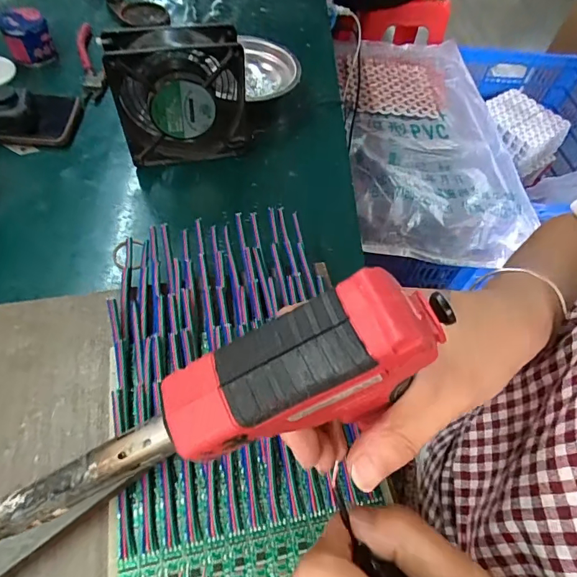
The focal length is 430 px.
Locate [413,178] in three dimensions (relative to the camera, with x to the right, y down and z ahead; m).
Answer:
(0.259, -0.228, 0.882)

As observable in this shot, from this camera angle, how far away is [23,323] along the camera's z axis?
12.20 inches

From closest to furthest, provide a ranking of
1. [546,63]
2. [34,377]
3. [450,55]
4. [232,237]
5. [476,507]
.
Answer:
1. [476,507]
2. [34,377]
3. [232,237]
4. [450,55]
5. [546,63]

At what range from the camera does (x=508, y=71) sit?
1343 millimetres

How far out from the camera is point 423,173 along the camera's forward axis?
921 mm

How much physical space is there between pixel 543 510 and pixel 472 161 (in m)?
0.905

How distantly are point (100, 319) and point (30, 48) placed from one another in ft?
1.312

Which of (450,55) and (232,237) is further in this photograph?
(450,55)

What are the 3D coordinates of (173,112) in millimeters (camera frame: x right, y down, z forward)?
(-109, -167, 403)

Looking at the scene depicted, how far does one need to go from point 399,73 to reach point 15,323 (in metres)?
1.129

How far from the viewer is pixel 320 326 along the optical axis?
12.5cm

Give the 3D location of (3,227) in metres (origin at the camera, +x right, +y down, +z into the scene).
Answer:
(-0.271, -0.058, 0.404)

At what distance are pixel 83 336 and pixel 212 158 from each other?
244 millimetres

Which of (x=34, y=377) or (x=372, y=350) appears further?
(x=34, y=377)

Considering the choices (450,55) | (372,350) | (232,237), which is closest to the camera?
(372,350)

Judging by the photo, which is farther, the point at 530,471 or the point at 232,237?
the point at 232,237

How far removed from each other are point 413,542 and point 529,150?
52.53 inches

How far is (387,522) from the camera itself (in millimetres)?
176

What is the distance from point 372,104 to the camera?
1045 millimetres

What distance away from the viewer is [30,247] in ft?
1.285

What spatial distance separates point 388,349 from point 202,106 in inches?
14.34

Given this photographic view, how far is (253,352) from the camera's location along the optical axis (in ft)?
0.421

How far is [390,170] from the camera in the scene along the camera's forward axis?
885 mm
